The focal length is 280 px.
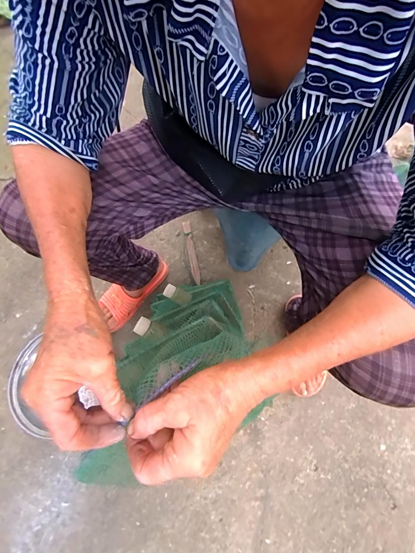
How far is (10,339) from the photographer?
0.697 meters

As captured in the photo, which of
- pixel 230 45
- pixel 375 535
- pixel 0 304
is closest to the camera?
pixel 230 45

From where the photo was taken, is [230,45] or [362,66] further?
[230,45]

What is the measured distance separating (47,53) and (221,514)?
0.783 metres

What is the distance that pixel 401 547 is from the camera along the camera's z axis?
55.0cm

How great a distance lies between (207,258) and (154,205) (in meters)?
0.369

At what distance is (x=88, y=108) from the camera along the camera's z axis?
28.3 cm

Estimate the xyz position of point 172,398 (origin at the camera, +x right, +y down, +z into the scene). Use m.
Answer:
(-0.027, 0.092, 0.209)

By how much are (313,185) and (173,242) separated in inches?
17.69

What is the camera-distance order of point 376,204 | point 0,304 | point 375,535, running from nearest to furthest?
point 376,204 < point 375,535 < point 0,304

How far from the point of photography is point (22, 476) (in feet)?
1.989

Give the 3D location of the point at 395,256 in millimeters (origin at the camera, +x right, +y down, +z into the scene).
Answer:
(171, -19, 251)

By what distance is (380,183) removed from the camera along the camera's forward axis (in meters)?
0.353

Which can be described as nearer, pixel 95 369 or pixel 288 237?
pixel 95 369

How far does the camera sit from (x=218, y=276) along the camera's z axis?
2.390ft

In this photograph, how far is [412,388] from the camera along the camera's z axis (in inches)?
9.94

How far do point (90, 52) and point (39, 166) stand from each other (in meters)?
0.113

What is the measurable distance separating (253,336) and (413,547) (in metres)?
0.508

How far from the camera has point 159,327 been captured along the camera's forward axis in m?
0.448

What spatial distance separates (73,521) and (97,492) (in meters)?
0.068

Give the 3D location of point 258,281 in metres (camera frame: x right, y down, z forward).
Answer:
(0.134, 0.012, 0.718)

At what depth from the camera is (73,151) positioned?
0.963ft

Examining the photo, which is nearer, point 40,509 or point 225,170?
point 225,170
